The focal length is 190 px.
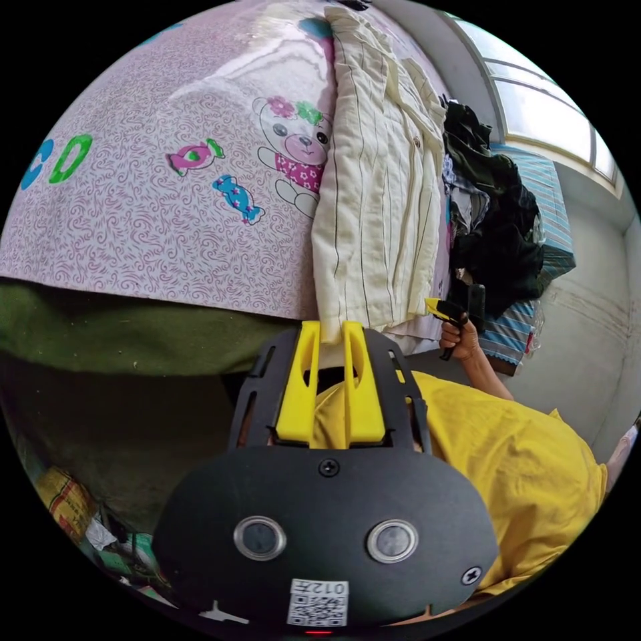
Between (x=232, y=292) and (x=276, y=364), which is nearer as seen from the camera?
(x=276, y=364)

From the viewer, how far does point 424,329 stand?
478mm

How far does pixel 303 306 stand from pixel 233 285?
0.223ft

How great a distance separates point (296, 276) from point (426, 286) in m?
0.301

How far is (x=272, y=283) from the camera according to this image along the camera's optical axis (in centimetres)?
14.8

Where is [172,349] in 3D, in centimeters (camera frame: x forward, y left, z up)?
(10.8, 10.6, -1.7)

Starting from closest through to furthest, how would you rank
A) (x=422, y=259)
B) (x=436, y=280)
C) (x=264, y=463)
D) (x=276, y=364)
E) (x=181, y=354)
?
(x=264, y=463), (x=276, y=364), (x=181, y=354), (x=422, y=259), (x=436, y=280)

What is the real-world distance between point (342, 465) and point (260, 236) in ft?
0.481

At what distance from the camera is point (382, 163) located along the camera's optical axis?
0.178 meters

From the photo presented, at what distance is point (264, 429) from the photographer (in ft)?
0.202

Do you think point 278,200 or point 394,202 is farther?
point 394,202

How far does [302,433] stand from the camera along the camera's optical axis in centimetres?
6.2

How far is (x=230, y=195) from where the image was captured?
4.05 inches

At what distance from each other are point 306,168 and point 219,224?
9.6cm

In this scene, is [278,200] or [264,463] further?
[278,200]

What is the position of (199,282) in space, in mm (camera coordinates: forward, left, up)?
(108, 82, 29)

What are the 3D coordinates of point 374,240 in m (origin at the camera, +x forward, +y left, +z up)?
(0.191, -0.059, 0.095)

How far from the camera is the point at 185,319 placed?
0.358 feet

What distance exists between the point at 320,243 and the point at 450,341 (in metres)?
0.366

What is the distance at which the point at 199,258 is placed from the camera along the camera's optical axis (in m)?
0.104

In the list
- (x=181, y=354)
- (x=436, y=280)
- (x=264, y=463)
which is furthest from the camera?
(x=436, y=280)

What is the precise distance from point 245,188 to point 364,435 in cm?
16.3

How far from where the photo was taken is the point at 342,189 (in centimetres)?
14.3
